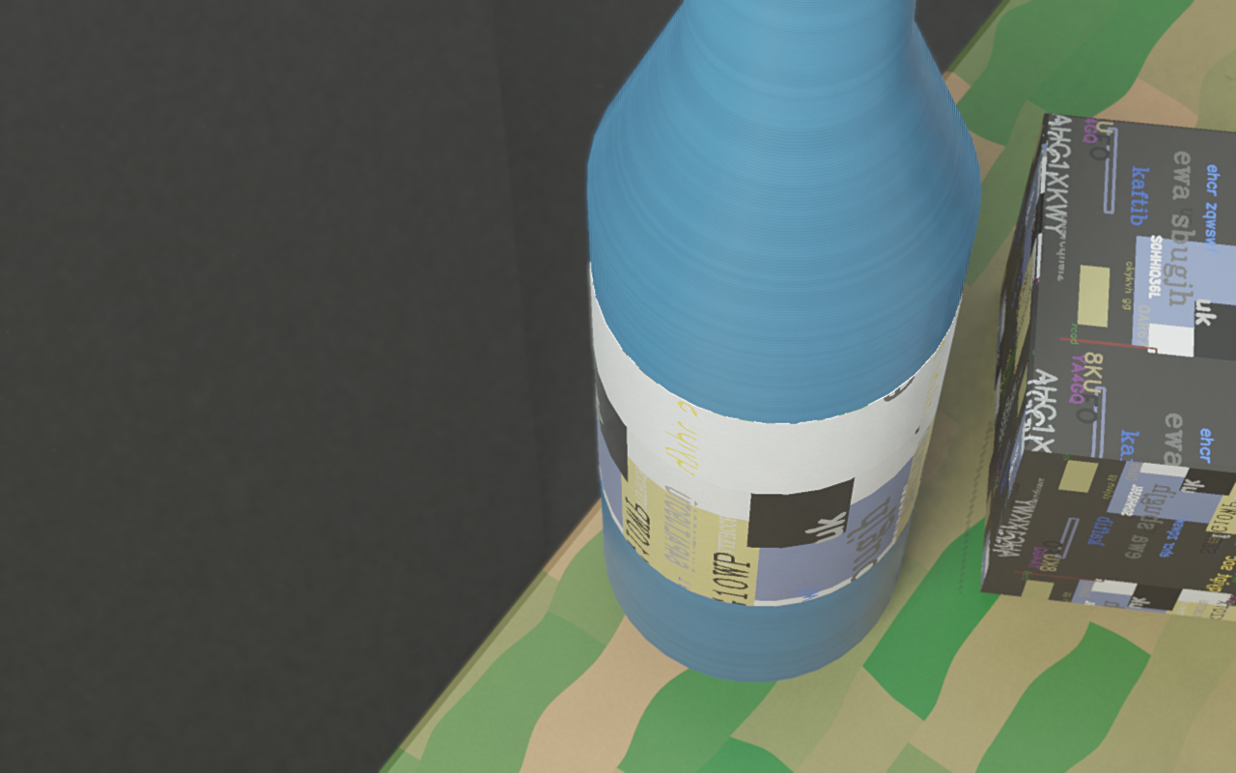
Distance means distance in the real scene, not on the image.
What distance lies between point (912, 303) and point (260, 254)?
541mm

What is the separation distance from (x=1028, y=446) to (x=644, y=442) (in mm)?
72

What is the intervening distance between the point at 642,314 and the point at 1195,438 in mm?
118

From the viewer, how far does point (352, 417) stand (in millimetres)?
1038

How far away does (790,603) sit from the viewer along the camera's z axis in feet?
1.489

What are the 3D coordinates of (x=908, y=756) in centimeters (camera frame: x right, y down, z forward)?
(5.6, 7.1, 48.2)

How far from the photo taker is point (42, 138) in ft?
2.359

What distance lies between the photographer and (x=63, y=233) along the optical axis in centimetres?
75.8

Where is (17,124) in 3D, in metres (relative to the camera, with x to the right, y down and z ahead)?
(-0.169, -0.074, 0.704)

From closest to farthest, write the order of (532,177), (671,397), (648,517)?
(671,397) → (648,517) → (532,177)

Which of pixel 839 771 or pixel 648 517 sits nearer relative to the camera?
pixel 648 517

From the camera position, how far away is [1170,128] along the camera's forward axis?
46.7 centimetres

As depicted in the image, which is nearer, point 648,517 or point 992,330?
point 648,517

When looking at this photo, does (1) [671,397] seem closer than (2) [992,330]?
Yes

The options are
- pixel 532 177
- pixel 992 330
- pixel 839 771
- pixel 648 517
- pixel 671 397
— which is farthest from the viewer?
pixel 532 177

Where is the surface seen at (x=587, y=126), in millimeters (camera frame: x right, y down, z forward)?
(-18, -158, 1516)

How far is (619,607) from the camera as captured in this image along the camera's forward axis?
49.7cm

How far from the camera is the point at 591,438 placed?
1421 millimetres

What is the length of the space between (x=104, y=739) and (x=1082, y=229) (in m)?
0.641

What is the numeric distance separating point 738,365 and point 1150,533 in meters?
0.125

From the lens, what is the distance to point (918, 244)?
14.24 inches

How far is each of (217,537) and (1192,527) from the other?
1.944ft

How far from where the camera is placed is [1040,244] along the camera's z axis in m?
0.456
